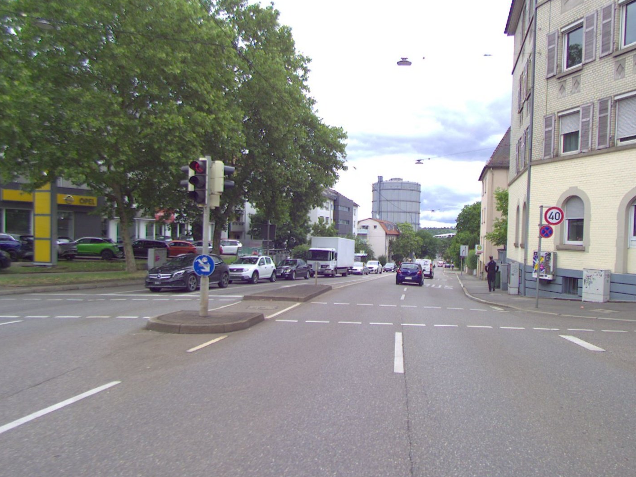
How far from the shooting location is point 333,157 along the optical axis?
3314cm

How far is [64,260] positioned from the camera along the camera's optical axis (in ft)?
96.4

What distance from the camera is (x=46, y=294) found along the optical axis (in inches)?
685

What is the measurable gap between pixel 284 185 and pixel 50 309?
72.8 feet

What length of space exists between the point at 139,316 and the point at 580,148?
15.5 m

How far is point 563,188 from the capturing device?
1636 cm

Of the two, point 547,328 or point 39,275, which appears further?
point 39,275

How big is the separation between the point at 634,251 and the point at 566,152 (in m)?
4.47

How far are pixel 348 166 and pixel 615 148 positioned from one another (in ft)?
71.4

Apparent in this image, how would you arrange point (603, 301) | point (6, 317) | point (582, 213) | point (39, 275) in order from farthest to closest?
1. point (39, 275)
2. point (582, 213)
3. point (603, 301)
4. point (6, 317)

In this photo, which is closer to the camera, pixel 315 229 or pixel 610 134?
pixel 610 134

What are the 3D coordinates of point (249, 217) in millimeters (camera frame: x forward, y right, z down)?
(61159, -9096, -2696)

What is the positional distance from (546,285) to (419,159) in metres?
12.1

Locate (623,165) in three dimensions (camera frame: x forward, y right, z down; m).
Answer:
(14.17, 10.01, -2.32)

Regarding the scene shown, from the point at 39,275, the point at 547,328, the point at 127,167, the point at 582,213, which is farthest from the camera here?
the point at 127,167

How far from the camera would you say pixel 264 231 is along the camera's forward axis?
40.9 m

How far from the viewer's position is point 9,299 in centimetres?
1521

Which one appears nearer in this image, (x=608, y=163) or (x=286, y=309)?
(x=286, y=309)

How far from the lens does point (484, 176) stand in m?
48.0

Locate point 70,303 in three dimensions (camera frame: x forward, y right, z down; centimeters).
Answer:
(1386, -740, 187)

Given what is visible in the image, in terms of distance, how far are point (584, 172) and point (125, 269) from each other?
22975mm

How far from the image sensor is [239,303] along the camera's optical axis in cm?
1318

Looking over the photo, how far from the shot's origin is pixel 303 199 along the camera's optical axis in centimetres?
3318
